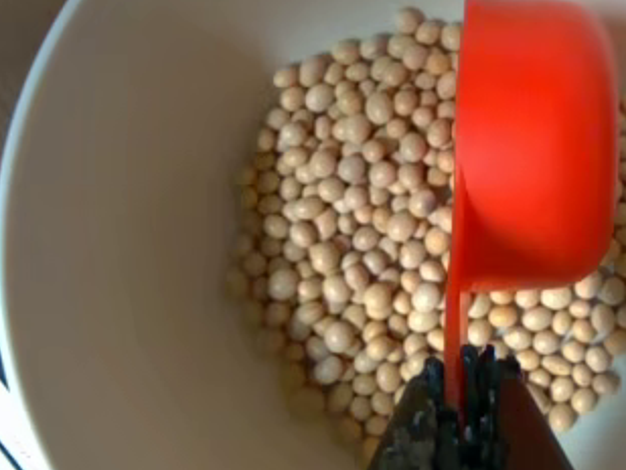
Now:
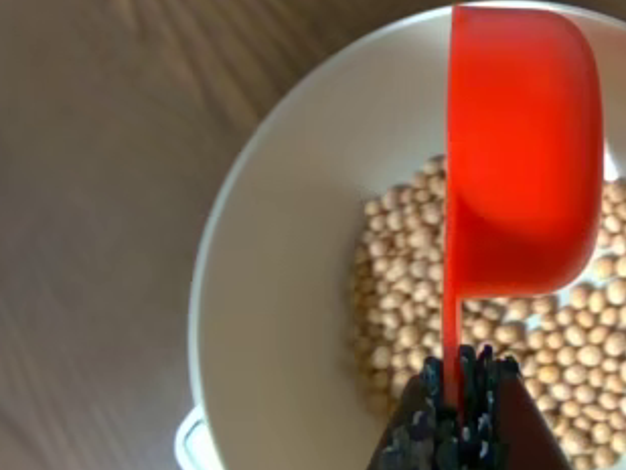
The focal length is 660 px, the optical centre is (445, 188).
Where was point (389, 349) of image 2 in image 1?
[294, 273]
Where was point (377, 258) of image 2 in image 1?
[289, 148]
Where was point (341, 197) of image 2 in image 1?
[239, 58]
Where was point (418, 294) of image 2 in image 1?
[342, 204]
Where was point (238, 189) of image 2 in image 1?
[97, 19]
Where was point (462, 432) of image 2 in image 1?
on the gripper
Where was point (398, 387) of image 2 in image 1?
[303, 324]
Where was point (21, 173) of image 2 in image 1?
out of view
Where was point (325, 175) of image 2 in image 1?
[228, 21]
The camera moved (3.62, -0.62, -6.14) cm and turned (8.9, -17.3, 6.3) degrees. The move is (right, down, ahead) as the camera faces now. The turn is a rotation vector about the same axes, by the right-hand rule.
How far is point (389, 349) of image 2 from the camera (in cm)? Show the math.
Match in image 1: (294, 273)
Lens distortion: small
Without the rotation = (294, 273) rotated by (-8.9, 17.3, -6.3) degrees = (510, 383)
Disparity in x = 510 - 389 = 121 px
Pixels from centre = 510 - 445 = 65 px
Depth = (focal length · move right - pixels from centre · move ahead) / disparity = (660 · 3.62 - 65 · (-6.14)) / 121 = (2389.2 - (-399.1)) / 121 = 2788.3 / 121 = 23.0 cm
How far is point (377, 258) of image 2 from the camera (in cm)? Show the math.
Match in image 1: (289, 148)
Lens distortion: small
Without the rotation = (289, 148) rotated by (-8.9, 17.3, -6.3) degrees = (493, 257)
Disparity in x = 493 - 377 = 116 px
Pixels from centre = 493 - 445 = 48 px
Depth = (focal length · move right - pixels from centre · move ahead) / disparity = (660 · 3.62 - 48 · (-6.14)) / 116 = (2389.2 - (-294.72)) / 116 = 2683.92 / 116 = 23.1 cm
